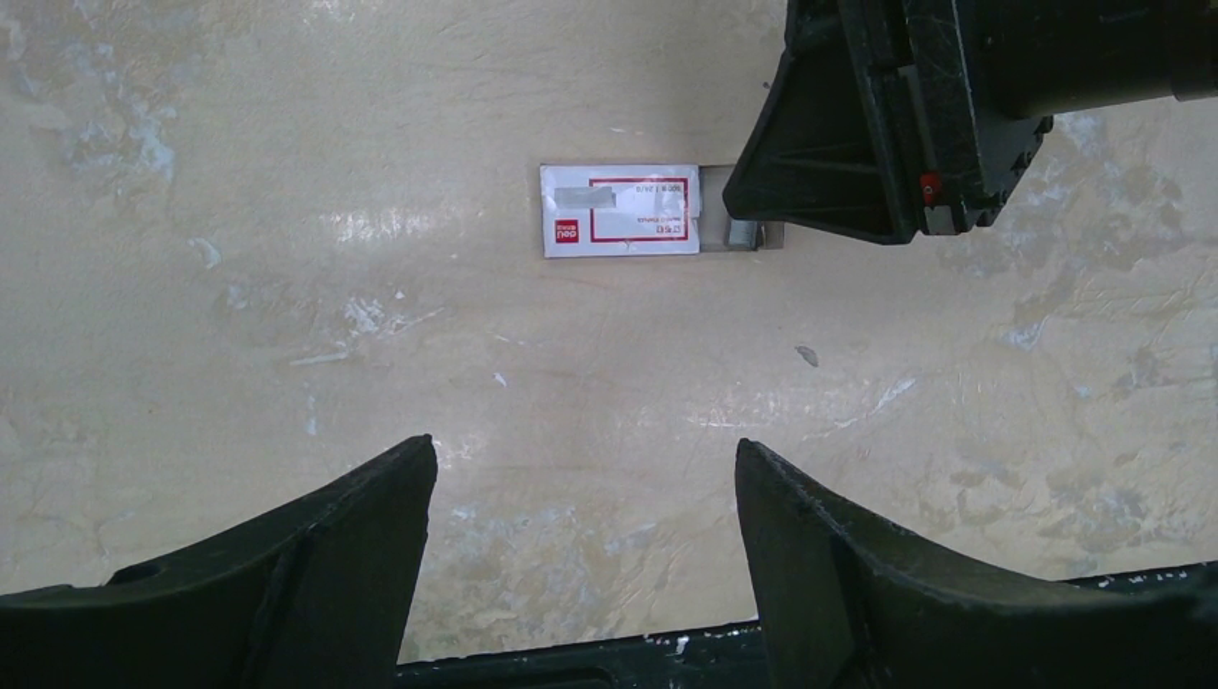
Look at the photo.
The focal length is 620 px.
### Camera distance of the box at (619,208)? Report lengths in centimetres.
I'd estimate 26.6 centimetres.

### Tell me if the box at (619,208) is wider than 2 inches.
No

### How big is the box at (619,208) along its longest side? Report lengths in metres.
Roughly 0.068 metres at its longest.

